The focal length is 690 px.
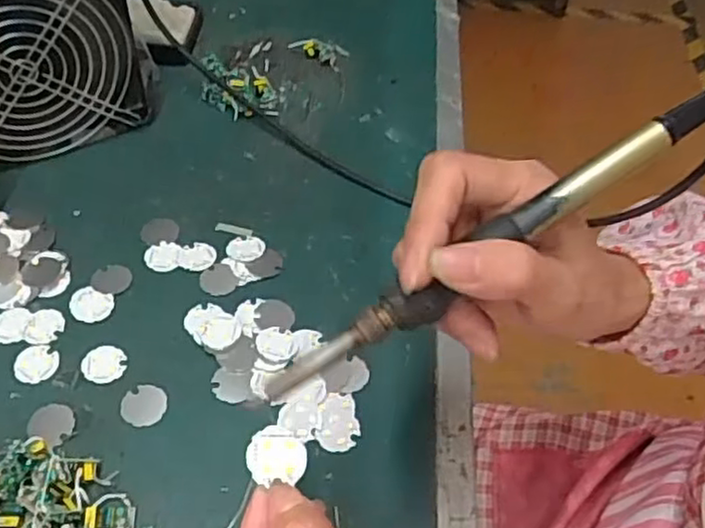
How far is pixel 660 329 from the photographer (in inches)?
13.13

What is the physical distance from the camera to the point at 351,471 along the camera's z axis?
36.2cm

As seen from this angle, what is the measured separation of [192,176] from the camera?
48.4 centimetres

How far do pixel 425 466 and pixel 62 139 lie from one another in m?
0.34

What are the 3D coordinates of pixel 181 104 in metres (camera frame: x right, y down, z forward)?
(-0.134, -0.125, 0.535)

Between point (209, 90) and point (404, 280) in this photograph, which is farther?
point (209, 90)

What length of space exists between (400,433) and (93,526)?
0.538 feet

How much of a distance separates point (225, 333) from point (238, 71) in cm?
24.7

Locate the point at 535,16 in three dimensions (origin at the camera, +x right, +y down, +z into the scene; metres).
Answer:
(0.525, -0.715, 2.044)

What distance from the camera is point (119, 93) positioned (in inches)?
19.02

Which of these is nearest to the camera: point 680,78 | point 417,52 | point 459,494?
point 459,494

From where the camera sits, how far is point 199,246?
1.465 ft

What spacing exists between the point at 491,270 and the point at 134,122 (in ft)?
1.17

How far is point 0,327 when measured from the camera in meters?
0.40

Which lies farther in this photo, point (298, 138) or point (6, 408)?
point (298, 138)

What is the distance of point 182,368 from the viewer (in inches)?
15.37

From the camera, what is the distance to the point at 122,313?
16.17 inches

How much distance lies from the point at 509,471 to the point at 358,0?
443 millimetres

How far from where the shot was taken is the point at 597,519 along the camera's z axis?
0.45 meters

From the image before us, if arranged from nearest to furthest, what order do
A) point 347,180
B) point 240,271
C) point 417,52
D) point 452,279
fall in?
point 452,279 < point 240,271 < point 347,180 < point 417,52

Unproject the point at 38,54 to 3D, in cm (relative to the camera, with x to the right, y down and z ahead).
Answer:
(-20.1, -13.4, 43.2)

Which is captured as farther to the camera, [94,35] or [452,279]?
[94,35]

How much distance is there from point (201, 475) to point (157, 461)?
0.03 meters
